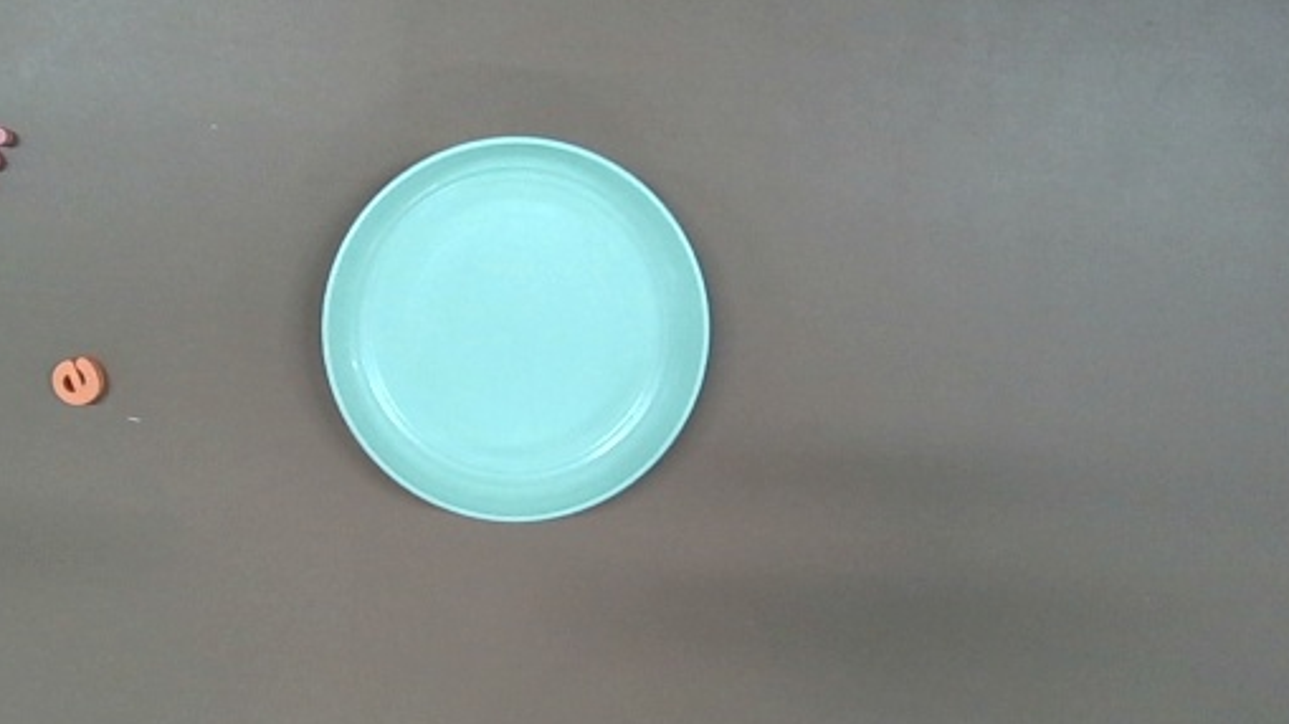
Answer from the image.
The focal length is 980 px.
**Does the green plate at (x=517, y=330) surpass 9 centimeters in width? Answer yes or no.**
yes

